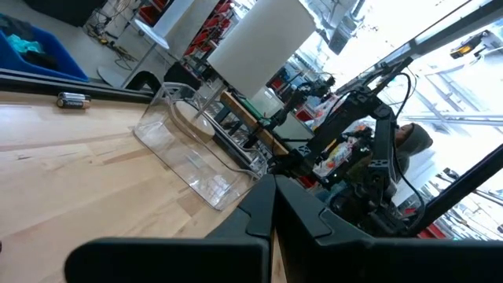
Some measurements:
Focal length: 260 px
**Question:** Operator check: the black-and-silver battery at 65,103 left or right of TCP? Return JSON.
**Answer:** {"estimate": "left"}

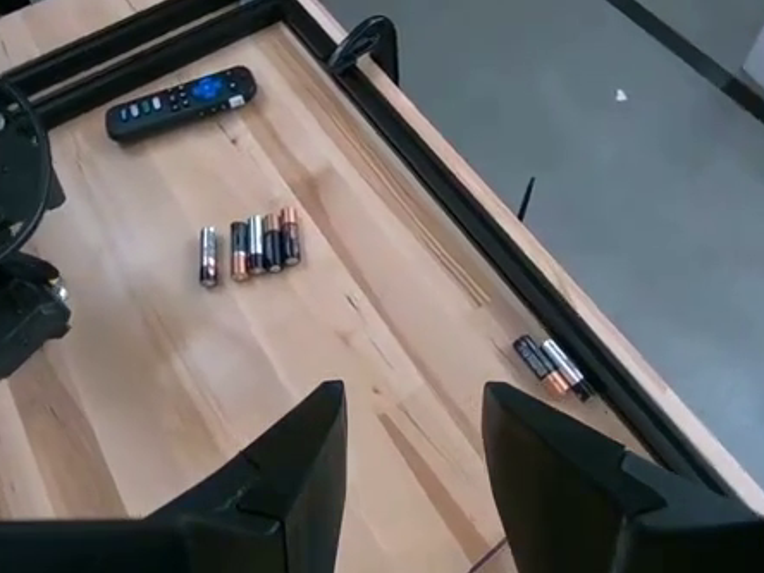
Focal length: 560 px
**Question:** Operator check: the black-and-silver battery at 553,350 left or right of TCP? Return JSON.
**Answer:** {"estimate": "right"}

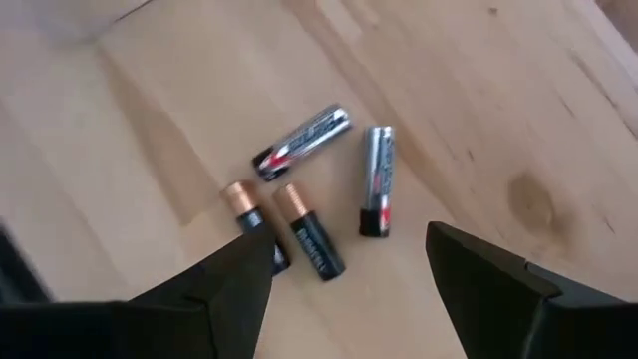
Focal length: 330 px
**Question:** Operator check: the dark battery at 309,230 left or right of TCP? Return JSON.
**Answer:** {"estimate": "left"}

